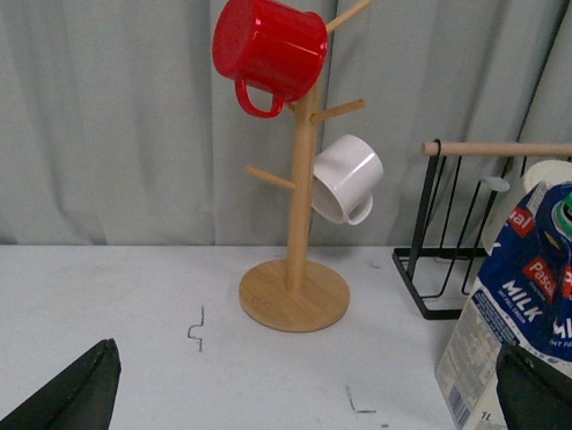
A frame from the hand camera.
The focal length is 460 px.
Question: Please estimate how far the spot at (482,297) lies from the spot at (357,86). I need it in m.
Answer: ~0.252 m

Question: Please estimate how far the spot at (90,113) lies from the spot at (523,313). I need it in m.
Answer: ~0.445 m

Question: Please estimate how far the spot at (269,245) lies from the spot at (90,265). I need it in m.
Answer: ~0.234 m

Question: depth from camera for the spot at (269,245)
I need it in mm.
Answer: ~631 mm

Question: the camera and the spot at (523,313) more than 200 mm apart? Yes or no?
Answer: Yes

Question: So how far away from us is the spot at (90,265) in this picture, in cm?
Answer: ~56.8 cm

